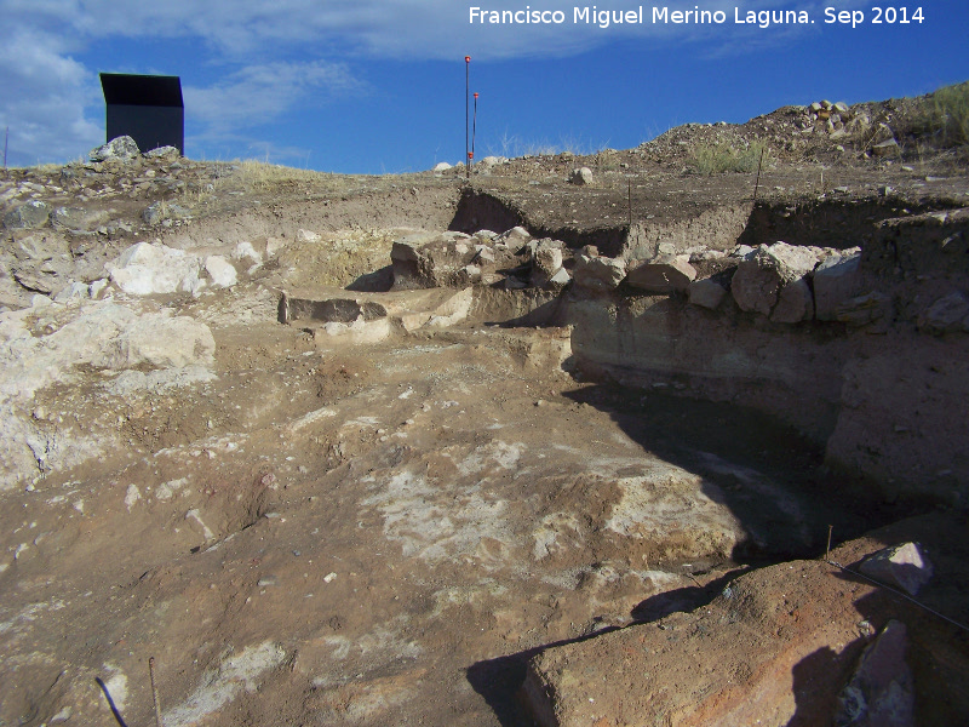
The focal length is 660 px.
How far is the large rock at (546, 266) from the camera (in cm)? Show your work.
Endpoints: (544, 239), (544, 286)
True size ≈ 38.7 cm
Size in pixels = 286 - 239 = 47 px
Distance from the camera = focal length * true size / size in pixels = 660 * 38.7 / 47 = 543.4 cm
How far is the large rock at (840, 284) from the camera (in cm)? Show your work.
Endpoints: (841, 251), (835, 320)
True size ≈ 37.6 cm
Size in pixels = sqrt((841 - 835)^2 + (320 - 251)^2) = 69 px
Distance from the camera = focal length * true size / size in pixels = 660 * 37.6 / 69 = 359.7 cm
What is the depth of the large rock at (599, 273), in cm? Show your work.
Endpoints: (574, 268), (625, 277)
True size ≈ 36.7 cm
Size in pixels = sqrt((625 - 574)^2 + (277 - 268)^2) = 52 px
Distance from the camera = focal length * true size / size in pixels = 660 * 36.7 / 52 = 465.8 cm
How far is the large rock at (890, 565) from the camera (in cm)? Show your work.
Endpoints: (866, 558), (926, 584)
True size ≈ 22.0 cm
Size in pixels = sqrt((926 - 866)^2 + (584 - 558)^2) = 65 px
Distance from the camera = focal length * true size / size in pixels = 660 * 22.0 / 65 = 223.4 cm
